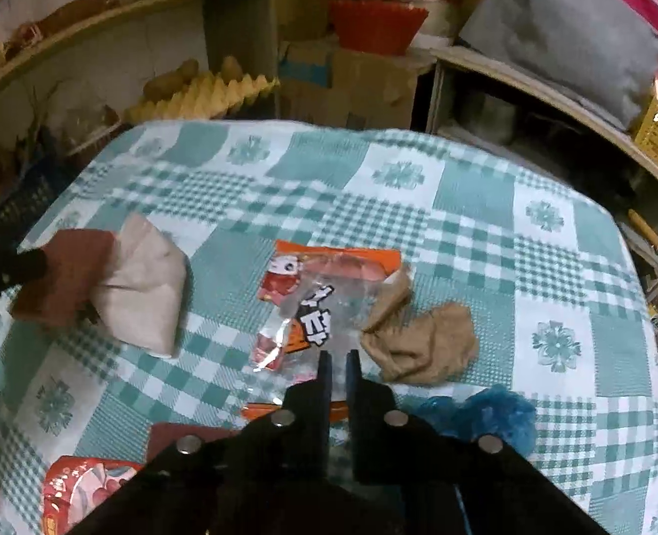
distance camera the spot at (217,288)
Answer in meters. The depth is 0.204 m.
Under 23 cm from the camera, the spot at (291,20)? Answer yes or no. No.
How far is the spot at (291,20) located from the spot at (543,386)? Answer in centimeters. Roughly 85.0 cm.
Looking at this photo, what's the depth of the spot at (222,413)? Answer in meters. Looks like 0.151 m.
